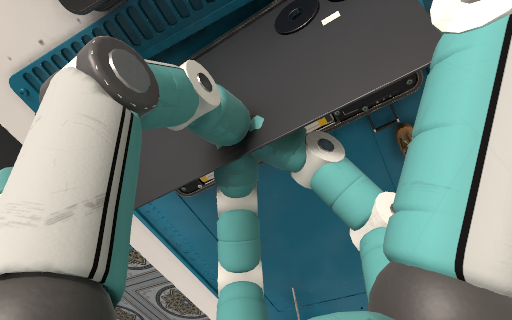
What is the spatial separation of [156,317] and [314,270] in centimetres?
178.8

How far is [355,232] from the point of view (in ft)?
0.399

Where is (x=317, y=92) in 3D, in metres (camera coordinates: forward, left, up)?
(0.117, -0.021, 0.023)

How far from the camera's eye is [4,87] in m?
0.205

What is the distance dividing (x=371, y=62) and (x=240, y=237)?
7.9 centimetres

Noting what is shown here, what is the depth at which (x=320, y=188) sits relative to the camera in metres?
0.124

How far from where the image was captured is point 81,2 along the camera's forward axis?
15.8 cm

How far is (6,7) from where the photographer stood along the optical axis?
0.582 feet

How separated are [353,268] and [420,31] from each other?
0.218m

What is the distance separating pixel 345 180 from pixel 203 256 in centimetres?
19.4

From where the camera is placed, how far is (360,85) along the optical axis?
10.9 centimetres

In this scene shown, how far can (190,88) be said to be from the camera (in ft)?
0.312

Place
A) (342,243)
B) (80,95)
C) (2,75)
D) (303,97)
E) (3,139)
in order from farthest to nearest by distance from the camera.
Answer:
(3,139), (342,243), (2,75), (303,97), (80,95)

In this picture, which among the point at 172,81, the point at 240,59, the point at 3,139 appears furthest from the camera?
the point at 3,139

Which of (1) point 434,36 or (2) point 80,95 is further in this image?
(1) point 434,36

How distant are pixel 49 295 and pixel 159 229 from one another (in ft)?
0.773

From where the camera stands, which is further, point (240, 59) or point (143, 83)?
point (240, 59)

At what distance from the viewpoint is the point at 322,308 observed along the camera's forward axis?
1.044 ft

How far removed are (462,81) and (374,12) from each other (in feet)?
0.277

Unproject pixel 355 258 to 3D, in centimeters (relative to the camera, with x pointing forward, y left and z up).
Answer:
(27.3, -7.8, -7.7)

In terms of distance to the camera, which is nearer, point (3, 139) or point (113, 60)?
point (113, 60)

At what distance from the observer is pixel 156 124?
88mm

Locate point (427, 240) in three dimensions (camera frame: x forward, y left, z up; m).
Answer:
(0.044, -0.022, -0.010)
